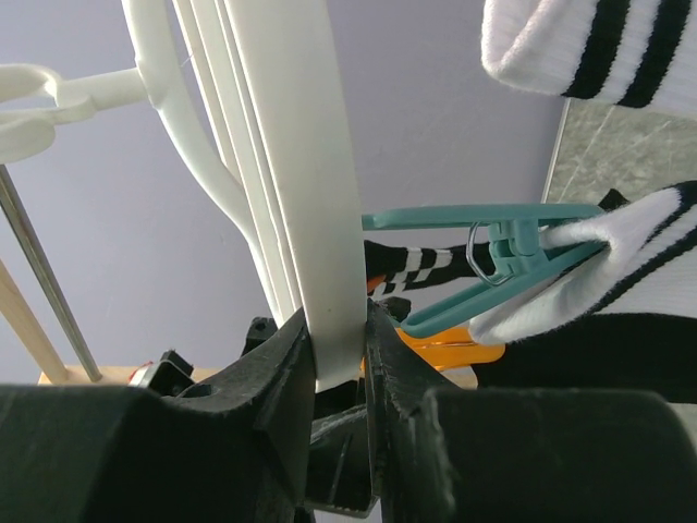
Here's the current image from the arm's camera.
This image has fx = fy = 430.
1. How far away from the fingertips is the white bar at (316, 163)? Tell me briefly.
Measured from the fingertips, the white bar at (316, 163) is 68 millimetres away.
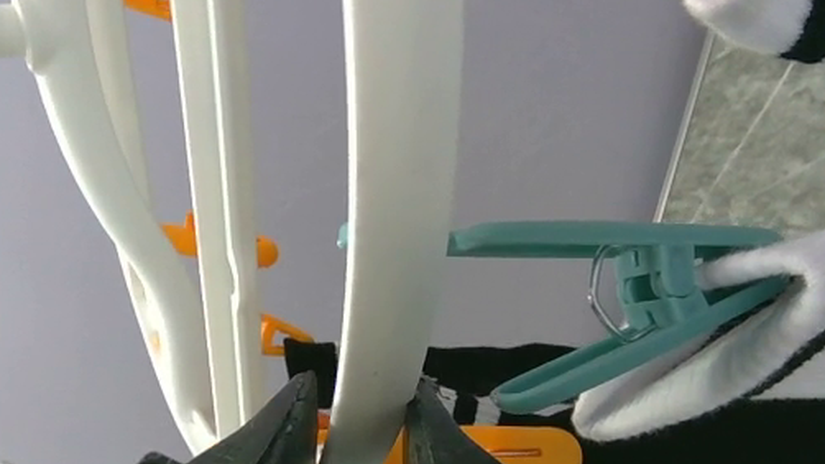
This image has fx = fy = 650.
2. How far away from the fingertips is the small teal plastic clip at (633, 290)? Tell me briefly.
Measured from the fingertips, the small teal plastic clip at (633, 290) is 67 millimetres away.
